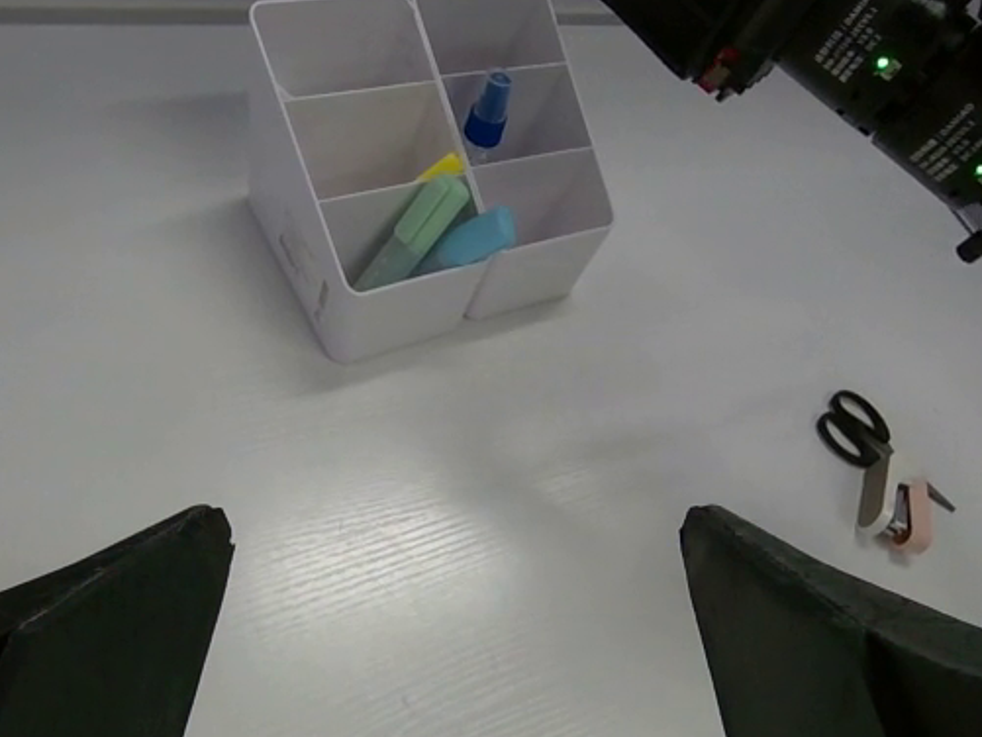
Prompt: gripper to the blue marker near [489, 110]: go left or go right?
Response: right

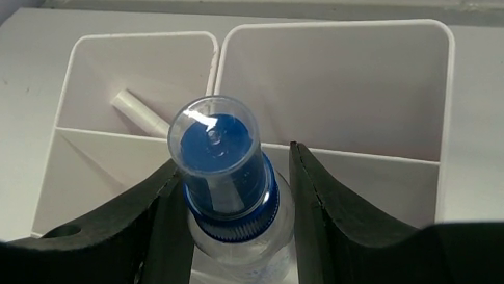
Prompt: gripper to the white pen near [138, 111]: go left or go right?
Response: left

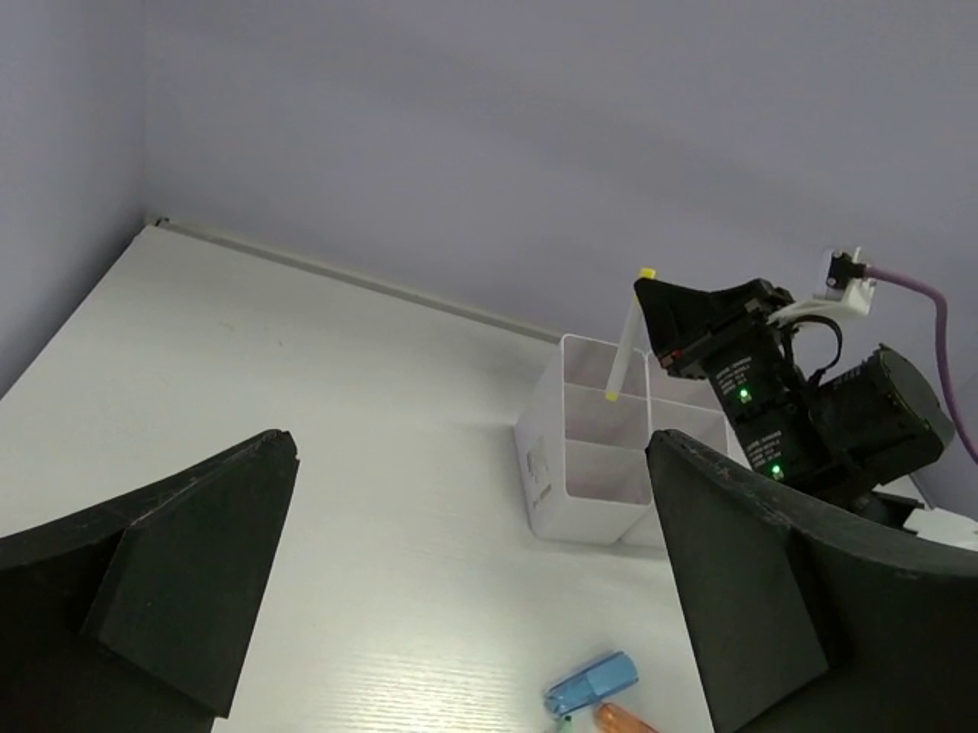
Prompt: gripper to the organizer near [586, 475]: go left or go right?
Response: right

